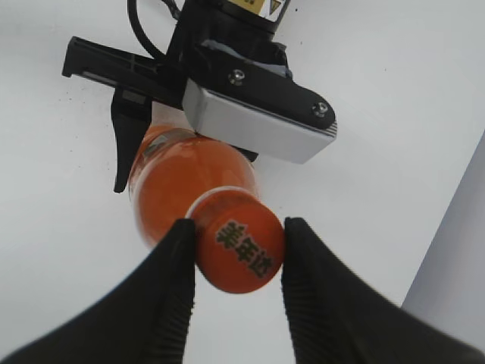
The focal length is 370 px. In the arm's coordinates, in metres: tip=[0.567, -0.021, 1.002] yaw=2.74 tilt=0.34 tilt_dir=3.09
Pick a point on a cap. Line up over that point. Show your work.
Cap: at (240, 250)
Where the gripper would land: (240, 246)
Gap right in the picture ≈ -0.003 m
Gap up in the picture ≈ 0.005 m
Picture right, in the arm's axes = (cos(yaw), sin(yaw)) = (cos(2.74), sin(2.74)) = (-0.920, 0.391)
Picture up, in the arm's axes = (-sin(yaw), cos(yaw)) = (-0.391, -0.920)
Move = gap right × picture right + gap up × picture up = -0.003 × (-0.920, 0.391) + 0.005 × (-0.391, -0.920) = (0.001, -0.006) m
New position = tip + move = (0.567, -0.021) + (0.001, -0.006) = (0.568, -0.027) m
Length of the move = √(0.001² + (-0.006)²) = 0.006 m
Lined up already (within 0.02 m)? 0.006 < 0.02, so yes
